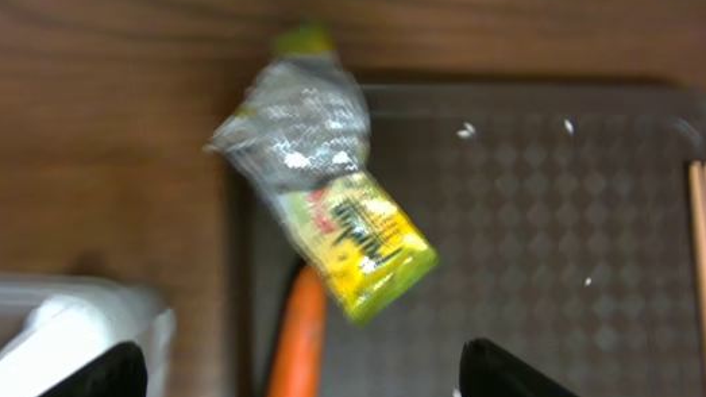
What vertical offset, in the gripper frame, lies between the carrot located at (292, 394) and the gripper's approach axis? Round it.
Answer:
down: 0.10m
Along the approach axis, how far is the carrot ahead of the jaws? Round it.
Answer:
0.08m
